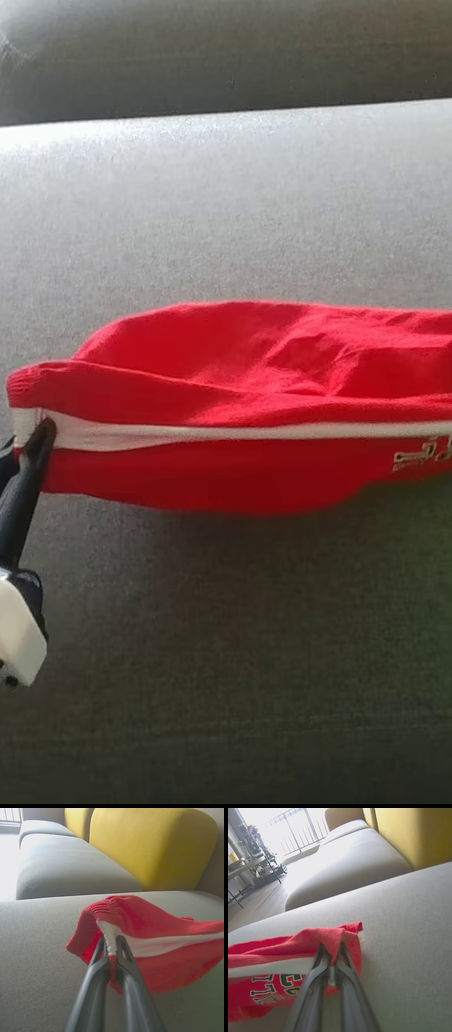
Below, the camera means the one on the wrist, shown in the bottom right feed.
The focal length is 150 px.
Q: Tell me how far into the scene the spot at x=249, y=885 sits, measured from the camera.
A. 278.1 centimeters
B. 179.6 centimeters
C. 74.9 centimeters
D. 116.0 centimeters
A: A
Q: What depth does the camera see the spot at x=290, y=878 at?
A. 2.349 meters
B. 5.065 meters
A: A
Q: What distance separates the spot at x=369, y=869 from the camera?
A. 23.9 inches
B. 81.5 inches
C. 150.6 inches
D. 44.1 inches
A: A
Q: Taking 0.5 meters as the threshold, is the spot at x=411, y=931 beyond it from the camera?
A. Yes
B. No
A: B
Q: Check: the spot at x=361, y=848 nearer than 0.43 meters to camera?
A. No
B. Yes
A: A
